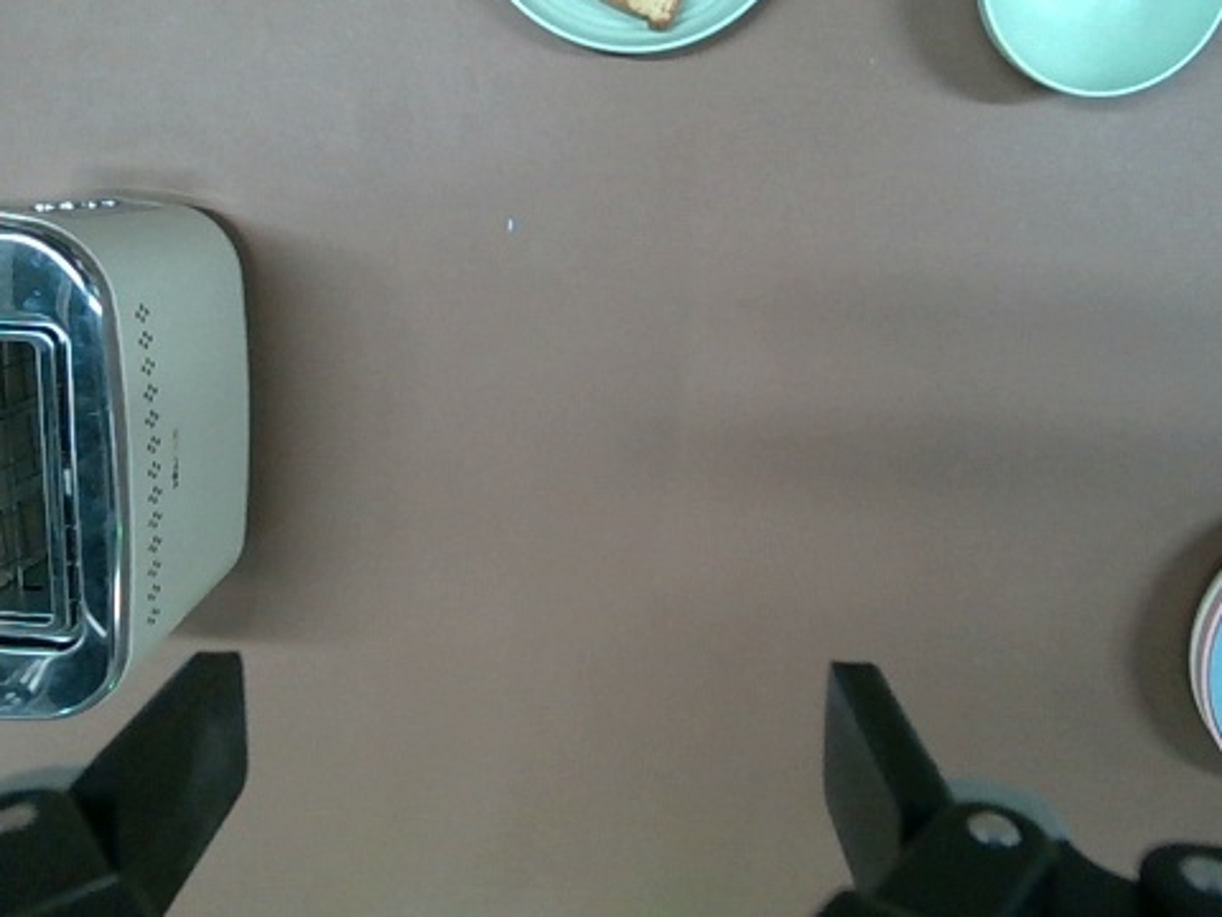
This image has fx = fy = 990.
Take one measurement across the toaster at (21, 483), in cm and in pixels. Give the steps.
Physical size: about 25.5 cm
Edge pixels: (21, 205), (21, 717)
Size in pixels = 717 - 205 = 512 px
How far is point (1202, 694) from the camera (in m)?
0.607
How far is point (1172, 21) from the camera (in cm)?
54.2
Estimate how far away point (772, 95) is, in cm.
58.7
